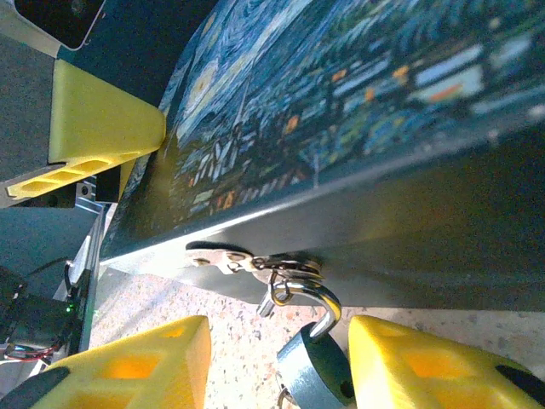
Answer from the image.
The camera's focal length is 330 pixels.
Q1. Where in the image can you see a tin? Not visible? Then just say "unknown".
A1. <383, 94>

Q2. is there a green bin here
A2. No.

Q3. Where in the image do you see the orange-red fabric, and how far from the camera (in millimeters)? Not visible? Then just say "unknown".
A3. unknown

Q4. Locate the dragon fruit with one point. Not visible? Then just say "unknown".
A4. unknown

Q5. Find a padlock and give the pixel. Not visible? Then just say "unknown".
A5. <313, 371>

